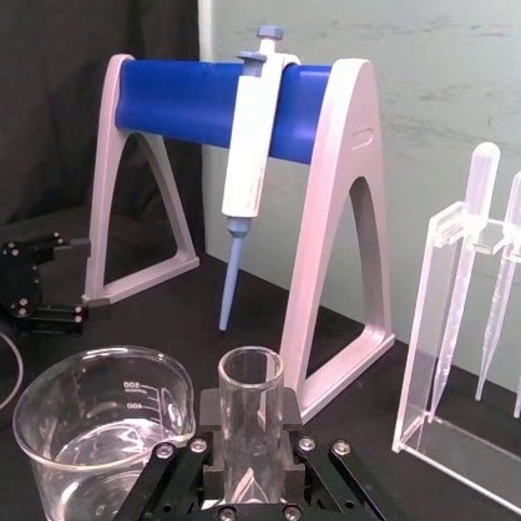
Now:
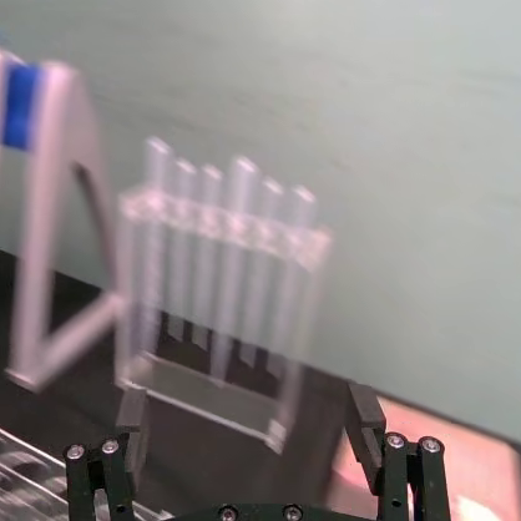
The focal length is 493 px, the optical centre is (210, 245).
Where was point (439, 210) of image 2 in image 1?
out of view
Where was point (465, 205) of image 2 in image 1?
out of view
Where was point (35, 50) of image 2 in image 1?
hidden
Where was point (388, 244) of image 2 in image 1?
out of view
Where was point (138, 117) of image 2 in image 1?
[390, 128]
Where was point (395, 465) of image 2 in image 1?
on the gripper
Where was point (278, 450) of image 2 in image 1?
out of view
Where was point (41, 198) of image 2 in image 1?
[320, 217]
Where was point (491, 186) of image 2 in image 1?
out of view
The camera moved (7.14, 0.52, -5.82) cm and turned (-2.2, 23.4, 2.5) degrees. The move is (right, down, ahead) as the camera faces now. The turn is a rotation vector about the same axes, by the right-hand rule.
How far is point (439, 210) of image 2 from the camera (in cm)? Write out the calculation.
Same point in image 1: out of view, so can't triangulate
Estimated depth: about 67.9 cm
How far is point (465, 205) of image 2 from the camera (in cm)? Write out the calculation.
Same point in image 1: out of view, so can't triangulate
Estimated depth: about 66.1 cm
